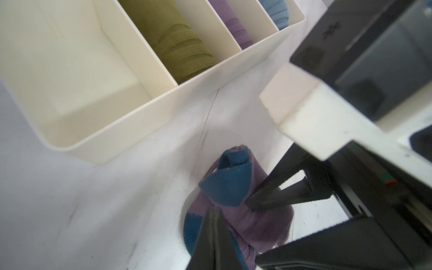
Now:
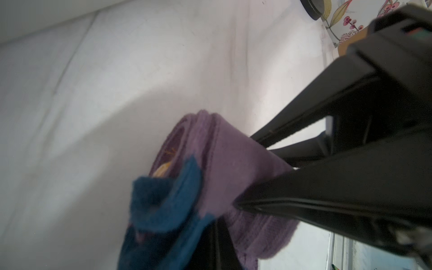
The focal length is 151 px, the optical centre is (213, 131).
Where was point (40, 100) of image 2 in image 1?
[202, 126]
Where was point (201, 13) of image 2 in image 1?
[264, 80]
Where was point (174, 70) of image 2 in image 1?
[248, 114]
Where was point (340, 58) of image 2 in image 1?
moved
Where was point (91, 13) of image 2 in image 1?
[217, 89]
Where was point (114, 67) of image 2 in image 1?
[224, 113]
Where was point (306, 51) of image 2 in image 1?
hidden
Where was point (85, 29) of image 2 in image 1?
[215, 96]
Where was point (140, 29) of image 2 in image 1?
[235, 94]
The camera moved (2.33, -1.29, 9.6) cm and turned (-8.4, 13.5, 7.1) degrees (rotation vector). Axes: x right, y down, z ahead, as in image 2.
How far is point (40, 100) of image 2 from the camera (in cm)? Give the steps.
Same point in image 1: (202, 126)
Lens distortion: small
Without the rotation = (202, 126) rotated by (8.4, -13.5, -7.1) degrees = (162, 107)
Shift in x = 162 − 40 = 122 px
Pixels from centre = 162 − 213 = -51 px
Depth = (focal length × move right − pixels from centre × move ahead) / shift = (151 × 2.33 − (-51) × 9.6) / 122 = (351.83 − (-489.6)) / 122 = 841.43 / 122 = 6.9 cm
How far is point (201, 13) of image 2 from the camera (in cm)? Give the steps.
Same point in image 1: (264, 80)
Lens distortion: small, but non-square pixels can throw off triangulation
Depth by eye ≈ 14.0 cm
